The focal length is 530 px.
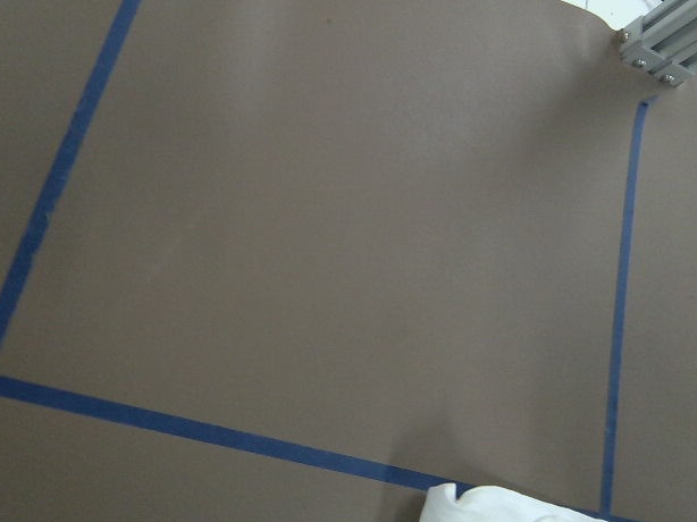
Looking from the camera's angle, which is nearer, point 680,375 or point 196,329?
point 196,329

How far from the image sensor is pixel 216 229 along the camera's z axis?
1.054 ft

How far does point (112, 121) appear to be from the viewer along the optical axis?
0.315 metres

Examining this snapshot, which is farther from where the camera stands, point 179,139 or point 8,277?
point 179,139

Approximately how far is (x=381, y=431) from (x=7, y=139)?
27.5cm

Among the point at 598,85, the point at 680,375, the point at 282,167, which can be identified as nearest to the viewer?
the point at 282,167

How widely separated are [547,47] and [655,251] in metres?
0.190

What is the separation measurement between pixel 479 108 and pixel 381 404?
23.1 cm

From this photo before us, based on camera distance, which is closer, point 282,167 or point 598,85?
point 282,167

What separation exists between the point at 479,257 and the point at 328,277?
11.4cm

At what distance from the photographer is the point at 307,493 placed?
0.307 metres

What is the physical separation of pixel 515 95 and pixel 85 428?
1.223 ft

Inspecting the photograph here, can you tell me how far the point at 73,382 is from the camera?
282 millimetres

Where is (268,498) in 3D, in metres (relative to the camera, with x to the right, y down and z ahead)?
(-0.046, 0.135, 0.300)

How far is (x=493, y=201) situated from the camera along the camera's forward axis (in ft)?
1.274

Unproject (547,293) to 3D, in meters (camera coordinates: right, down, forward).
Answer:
(0.147, 0.024, 0.388)

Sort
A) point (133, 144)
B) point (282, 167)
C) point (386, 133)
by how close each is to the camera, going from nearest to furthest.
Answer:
1. point (133, 144)
2. point (282, 167)
3. point (386, 133)

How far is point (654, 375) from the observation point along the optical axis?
15.95 inches

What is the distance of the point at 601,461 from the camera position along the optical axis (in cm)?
37.4

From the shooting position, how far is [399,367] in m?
0.340

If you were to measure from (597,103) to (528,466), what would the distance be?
0.297 m

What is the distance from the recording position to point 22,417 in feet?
0.890

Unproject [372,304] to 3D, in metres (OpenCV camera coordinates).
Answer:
(0.016, 0.028, 0.343)
